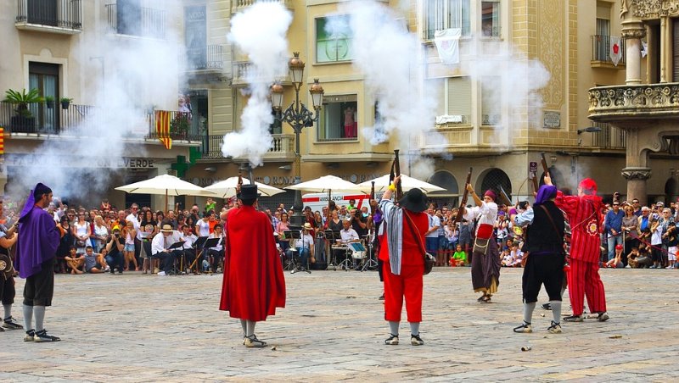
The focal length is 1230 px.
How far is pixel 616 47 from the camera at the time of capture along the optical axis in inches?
1690

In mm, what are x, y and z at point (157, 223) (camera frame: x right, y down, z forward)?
(-4827, 844, 32656)

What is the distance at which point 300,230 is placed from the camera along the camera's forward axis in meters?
31.5

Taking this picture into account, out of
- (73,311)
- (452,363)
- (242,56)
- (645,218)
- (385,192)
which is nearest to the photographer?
(452,363)

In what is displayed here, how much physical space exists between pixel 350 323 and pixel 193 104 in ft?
116

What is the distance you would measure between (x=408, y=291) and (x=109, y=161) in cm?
2656

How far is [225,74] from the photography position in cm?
4816

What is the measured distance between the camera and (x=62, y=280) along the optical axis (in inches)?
1081

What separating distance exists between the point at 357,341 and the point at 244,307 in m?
1.33

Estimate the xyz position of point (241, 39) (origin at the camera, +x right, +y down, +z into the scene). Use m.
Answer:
(-3.07, -4.77, 38.59)

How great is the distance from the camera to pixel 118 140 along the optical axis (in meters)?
38.9

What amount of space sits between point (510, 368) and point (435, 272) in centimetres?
1827

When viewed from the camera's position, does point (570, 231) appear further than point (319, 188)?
No

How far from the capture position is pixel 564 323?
1598 centimetres

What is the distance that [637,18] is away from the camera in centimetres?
3881

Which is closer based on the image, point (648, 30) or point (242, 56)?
point (648, 30)

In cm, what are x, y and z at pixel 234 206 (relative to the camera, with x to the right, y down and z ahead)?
(-123, 17, 1445)

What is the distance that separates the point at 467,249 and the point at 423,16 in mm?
12292

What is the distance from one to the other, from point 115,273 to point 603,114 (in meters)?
16.0

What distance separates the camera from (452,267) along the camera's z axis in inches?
1281

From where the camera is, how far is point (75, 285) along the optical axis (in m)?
25.4

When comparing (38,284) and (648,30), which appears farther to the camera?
(648,30)

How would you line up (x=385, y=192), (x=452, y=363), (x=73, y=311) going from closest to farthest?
1. (x=452, y=363)
2. (x=385, y=192)
3. (x=73, y=311)
